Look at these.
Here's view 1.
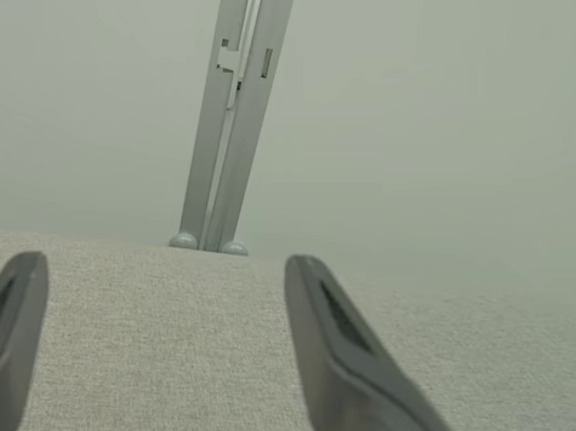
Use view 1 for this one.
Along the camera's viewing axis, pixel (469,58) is 81.4 cm out.
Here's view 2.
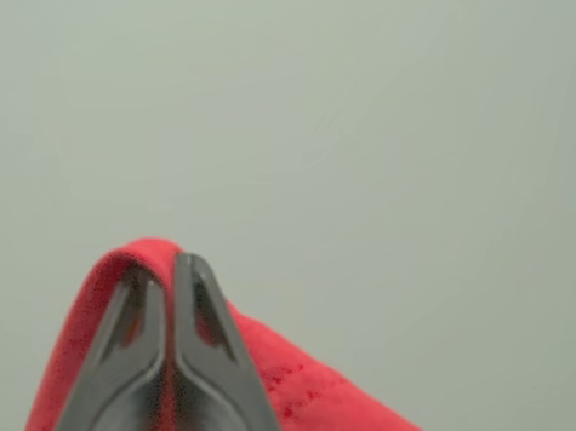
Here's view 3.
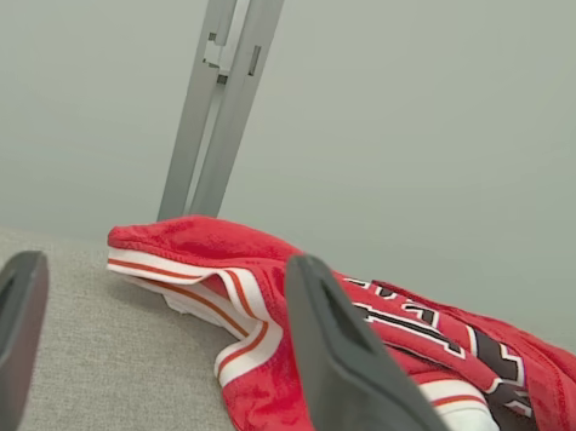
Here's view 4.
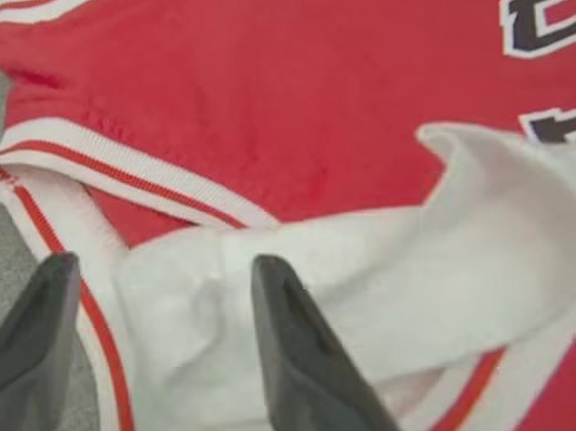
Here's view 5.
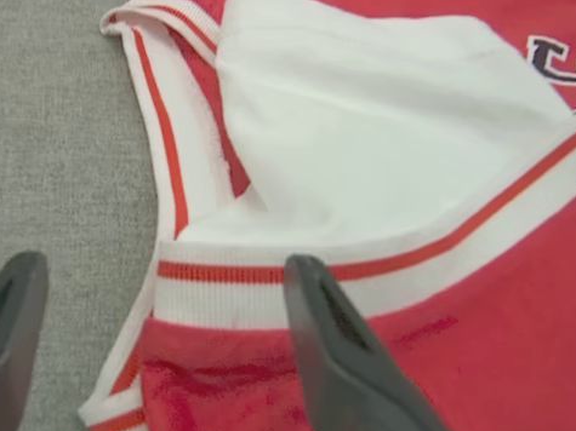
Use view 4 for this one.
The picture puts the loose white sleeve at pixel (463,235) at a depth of 14.3 cm.
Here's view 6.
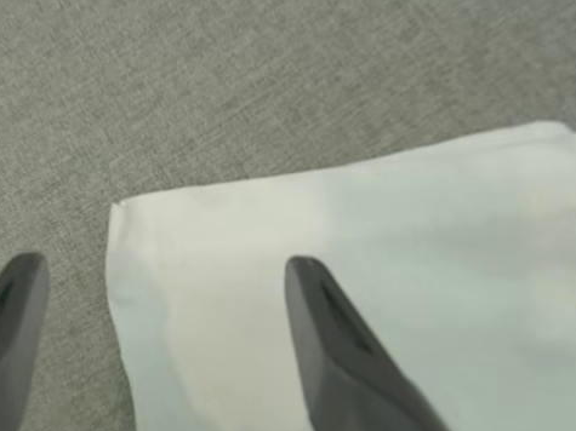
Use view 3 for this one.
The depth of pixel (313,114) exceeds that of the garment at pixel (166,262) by 40.9 cm.
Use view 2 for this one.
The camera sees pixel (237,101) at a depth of 65.7 cm.
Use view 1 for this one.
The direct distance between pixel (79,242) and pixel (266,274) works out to 15.6 cm.
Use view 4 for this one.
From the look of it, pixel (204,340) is 13.0 cm from the camera.
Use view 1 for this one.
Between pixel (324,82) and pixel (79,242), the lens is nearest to pixel (79,242).
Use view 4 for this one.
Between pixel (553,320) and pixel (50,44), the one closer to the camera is pixel (553,320).
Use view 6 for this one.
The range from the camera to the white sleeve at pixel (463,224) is 14.4 cm.
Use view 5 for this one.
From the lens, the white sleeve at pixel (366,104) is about 19.1 cm away.
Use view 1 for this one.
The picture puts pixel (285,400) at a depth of 33.7 cm.
